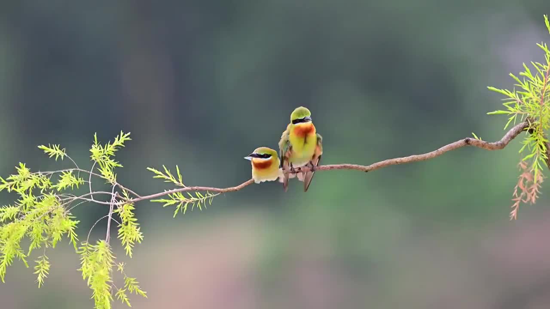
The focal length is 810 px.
1. How far away from the viewer does the thin twig at <90, 174> sit (meters)?
About 1.55 m.
2. please estimate depth for the tree branch
[meters]
About 1.52 m.
3. how far is the surface at <533, 79> from the thin twig at <90, 174> in real life
[meters]
About 0.86 m.
4. Estimate how far from the lens the surface at <20, 206> is. [meters]
About 1.56 m.
5. How far apart, point to point, are the tree branch at <371, 167> and the brown dried foliage at <525, 189> (meters)?
About 0.30 m.
